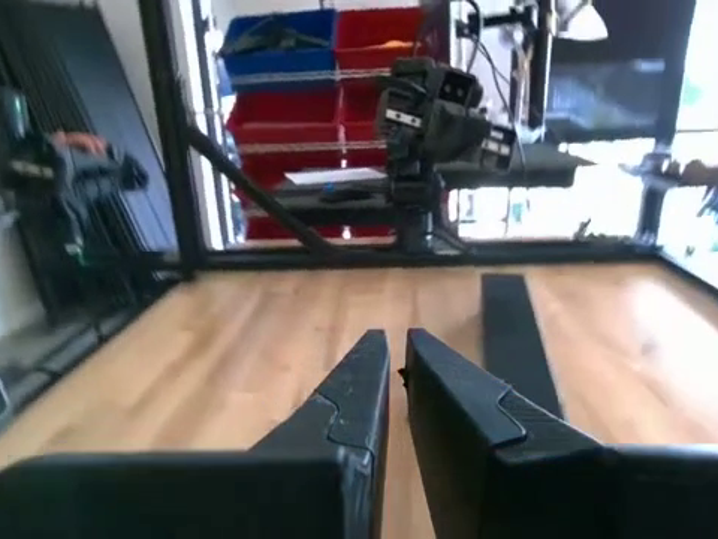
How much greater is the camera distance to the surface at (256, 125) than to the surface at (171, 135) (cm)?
196.1cm
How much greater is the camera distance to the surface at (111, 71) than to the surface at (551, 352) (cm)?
241.5cm
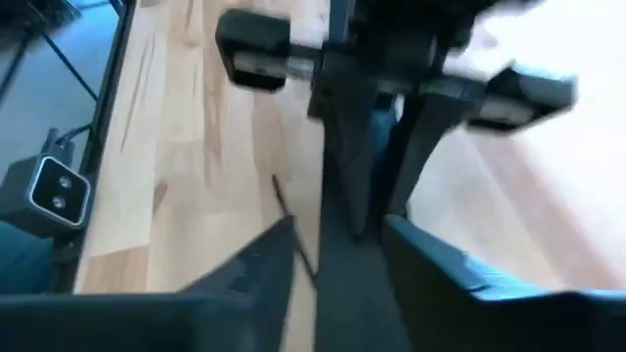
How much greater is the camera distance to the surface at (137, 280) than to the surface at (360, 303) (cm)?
3.2cm
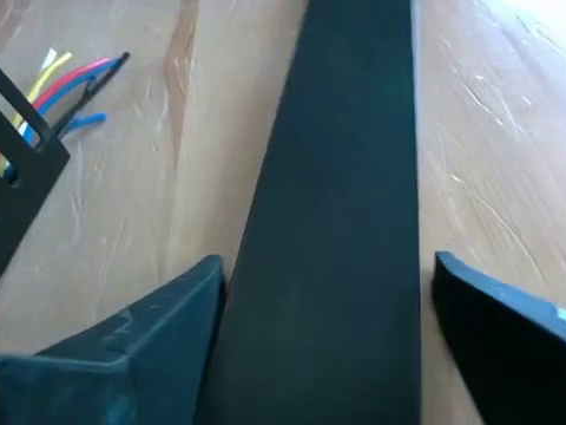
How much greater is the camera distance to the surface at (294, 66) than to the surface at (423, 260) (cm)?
3.1cm
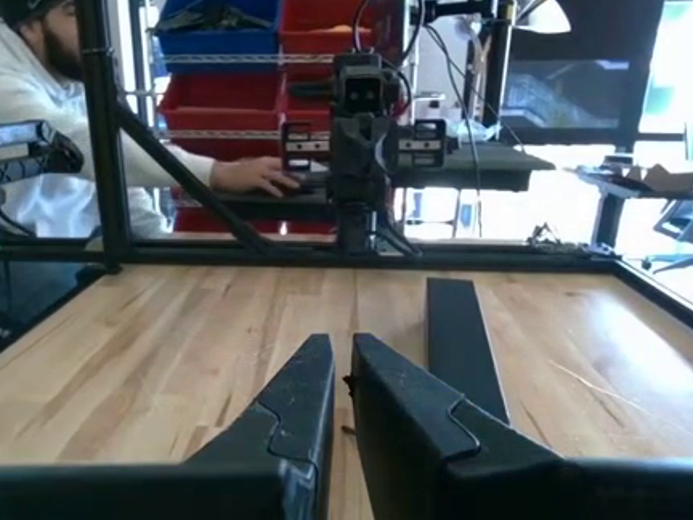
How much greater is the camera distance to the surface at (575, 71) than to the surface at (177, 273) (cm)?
259.2cm
